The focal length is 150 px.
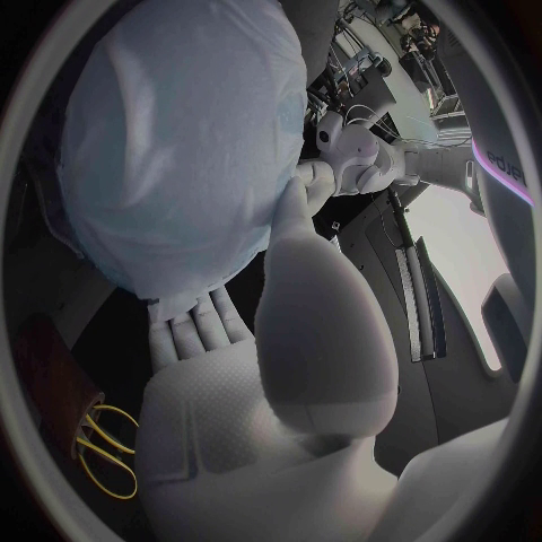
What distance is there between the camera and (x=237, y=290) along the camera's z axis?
84.5 centimetres
